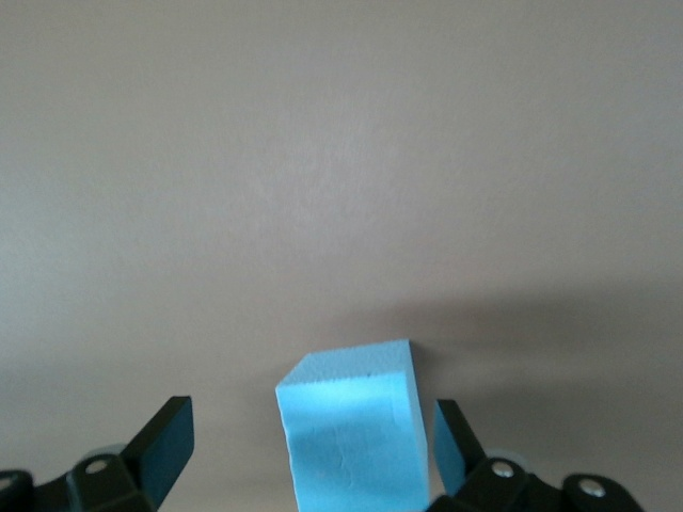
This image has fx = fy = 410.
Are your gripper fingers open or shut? Open
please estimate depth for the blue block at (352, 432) 16.7 centimetres
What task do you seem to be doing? Picking up a block
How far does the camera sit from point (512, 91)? 21.9 centimetres
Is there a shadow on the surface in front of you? Yes, a shadow falls across the surface on the right side.
